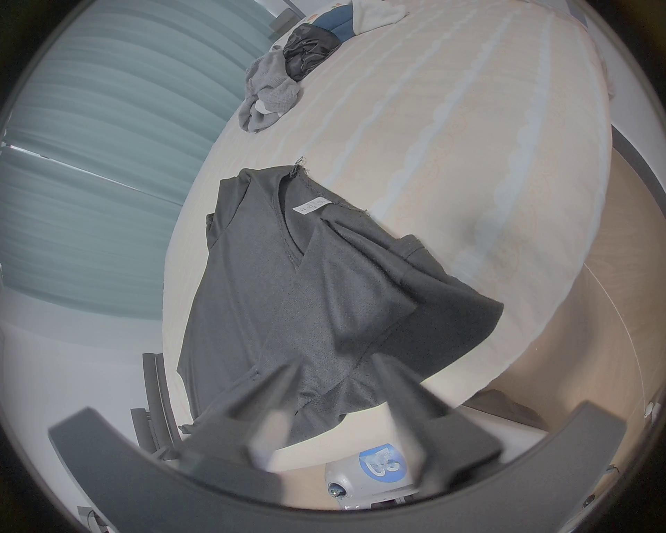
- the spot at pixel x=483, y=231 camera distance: 8.9 centimetres
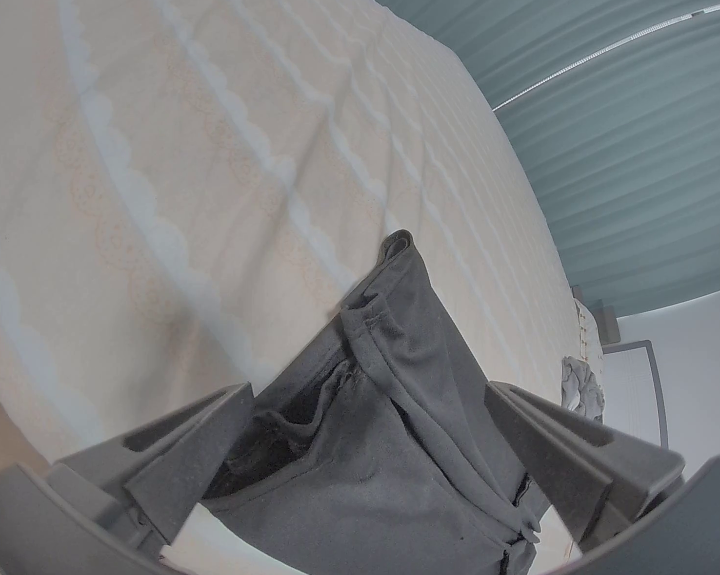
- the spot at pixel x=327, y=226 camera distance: 16.2 centimetres
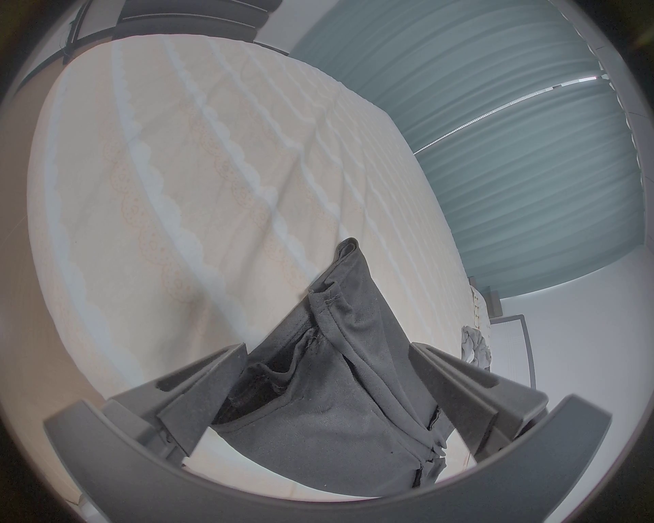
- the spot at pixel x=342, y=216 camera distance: 21.9 centimetres
